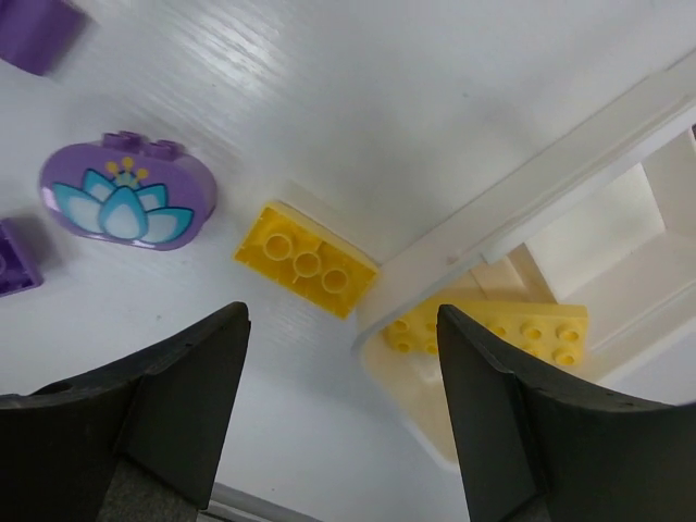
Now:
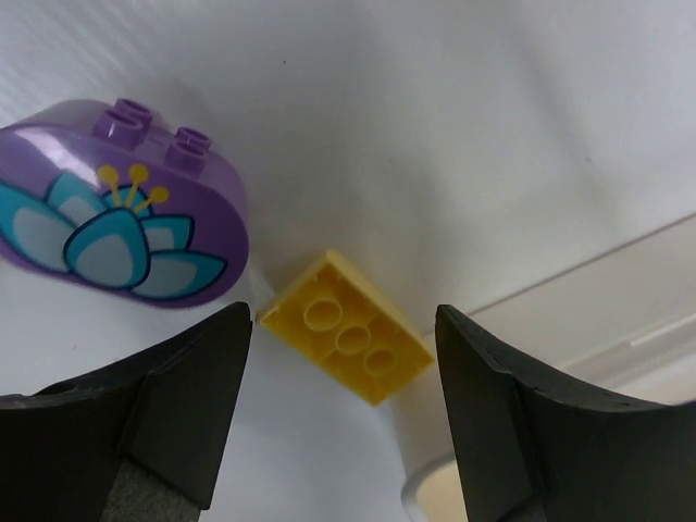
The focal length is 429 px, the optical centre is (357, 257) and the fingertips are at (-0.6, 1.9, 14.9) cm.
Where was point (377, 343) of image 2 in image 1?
[327, 264]
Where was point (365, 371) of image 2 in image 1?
[326, 290]
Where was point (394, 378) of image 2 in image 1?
[350, 294]
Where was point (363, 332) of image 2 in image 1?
[313, 257]
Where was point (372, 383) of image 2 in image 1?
[336, 300]
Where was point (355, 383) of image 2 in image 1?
[323, 302]
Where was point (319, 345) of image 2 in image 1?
[283, 272]
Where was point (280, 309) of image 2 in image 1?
[244, 246]
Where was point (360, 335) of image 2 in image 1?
[311, 260]
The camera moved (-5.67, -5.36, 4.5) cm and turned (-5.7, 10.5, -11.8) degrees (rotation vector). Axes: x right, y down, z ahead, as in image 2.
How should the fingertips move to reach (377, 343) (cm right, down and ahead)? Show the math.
In image 1: (327, 264)
Lens distortion: small
Corrected for the turn = (327, 264) rotated by (5.7, -10.5, 11.8) degrees = (250, 206)
Parallax in y = 206 − 343 = -137 px
Pixels from centre = 206 − 257 = -51 px
Depth = (focal length × move down − pixels from centre × move ahead) / parallax = (429 × (-5.36) − (-51) × 4.5) / (-137) = (-2299.44 − (-229.5)) / (-137) = -2069.94 / (-137) = 15.1 cm
Right of the camera = (x − centre x) × depth / focal length = (377 − 357) × 15.1 / 429 = 0.7 cm
Down from the camera = (y − centre y) × depth / focal length = (343 − 257) × 15.1 / 429 = 3.0 cm
From the fingertips = (right, down, depth) − fingertips = (0.7, 3.0, 15.1) − (-0.6, 1.9, 14.9) = (1.3, 1.1, 0.2) cm
Between the fingers? yes
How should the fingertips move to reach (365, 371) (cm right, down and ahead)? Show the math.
In image 1: (326, 290)
Lens distortion: small
Corrected for the turn = (326, 290) rotated by (5.7, -10.5, 11.8) degrees = (244, 232)
Parallax in y = 232 − 371 = -139 px
Pixels from centre = 232 − 257 = -25 px
Depth = (focal length × move down − pixels from centre × move ahead) / parallax = (429 × (-5.36) − (-25) × 4.5) / (-139) = (-2299.44 − (-112.5)) / (-139) = -2186.94 / (-139) = 15.7 cm
Right of the camera = (x − centre x) × depth / focal length = (365 − 357) × 15.7 / 429 = 0.3 cm
Down from the camera = (y − centre y) × depth / focal length = (371 − 257) × 15.7 / 429 = 4.2 cm
From the fingertips = (right, down, depth) − fingertips = (0.3, 4.2, 15.7) − (-0.6, 1.9, 14.9) = (0.9, 2.3, 0.8) cm
Between the fingers? no
